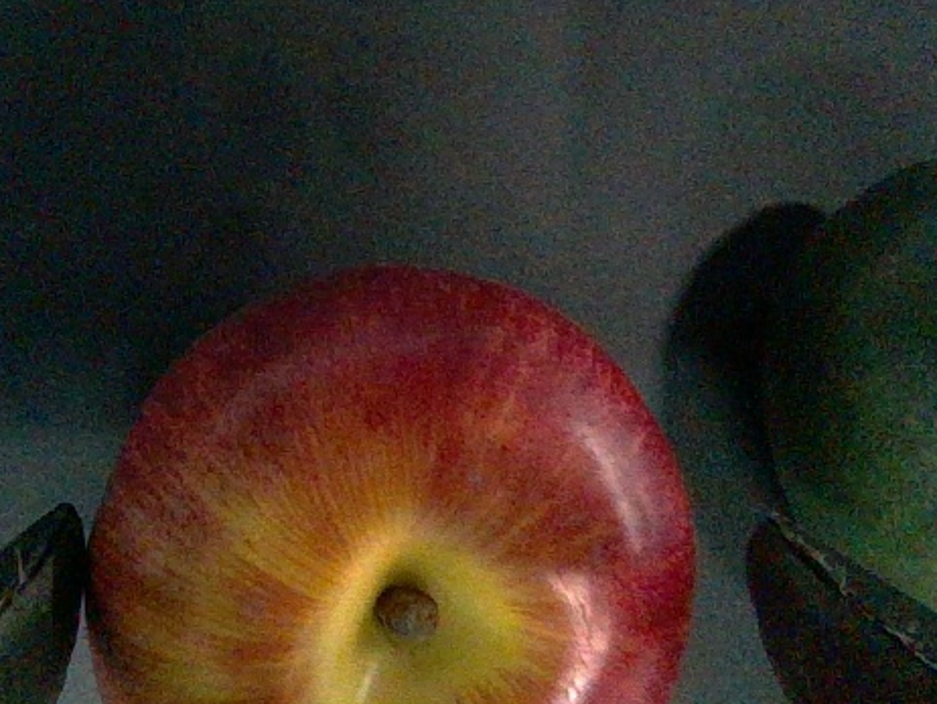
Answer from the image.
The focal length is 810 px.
[request] Assess: does a 1 centimetre forward motion of the gripper leave the fingertips short of the dark green round fruit at x=887, y=372?
[reply] yes
[request] Tell me: left or right, which way does the dark green round fruit at x=887, y=372 have to move in this photo to be in line with the gripper?
[reply] left
[request] Which horizontal direction does the red apple take toward the dark green round fruit at x=887, y=372 in this image, right or left?
[reply] right
[request] To get the dark green round fruit at x=887, y=372 to the red apple, which way does it have to go in the frame: down or up?
[reply] down
